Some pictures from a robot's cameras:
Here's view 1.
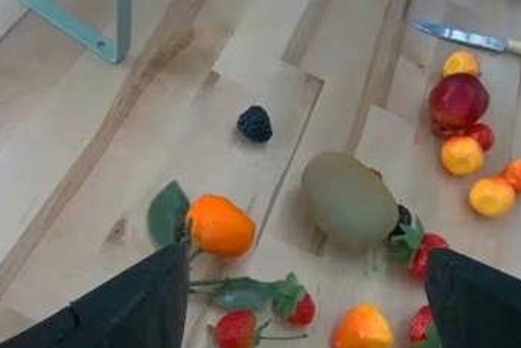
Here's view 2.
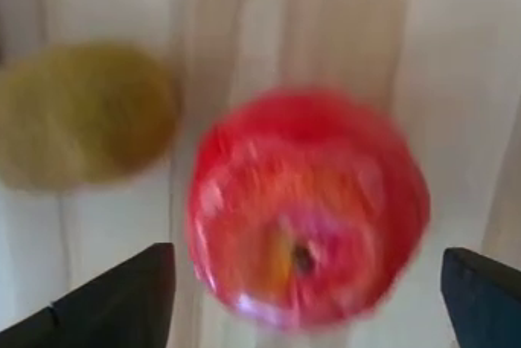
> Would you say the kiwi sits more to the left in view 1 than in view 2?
no
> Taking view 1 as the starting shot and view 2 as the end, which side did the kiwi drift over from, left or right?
right
